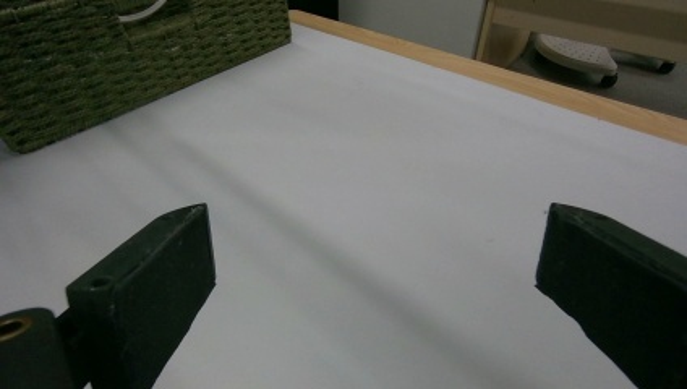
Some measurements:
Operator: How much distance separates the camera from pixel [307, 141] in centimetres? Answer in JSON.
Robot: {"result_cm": 35.6}
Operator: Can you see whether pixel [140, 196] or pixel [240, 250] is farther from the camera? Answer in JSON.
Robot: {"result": "pixel [140, 196]"}
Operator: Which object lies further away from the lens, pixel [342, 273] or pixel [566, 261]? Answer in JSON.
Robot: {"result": "pixel [342, 273]"}
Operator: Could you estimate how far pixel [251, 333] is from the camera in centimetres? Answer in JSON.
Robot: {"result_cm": 21.6}
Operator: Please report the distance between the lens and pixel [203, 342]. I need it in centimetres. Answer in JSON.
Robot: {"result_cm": 21.3}
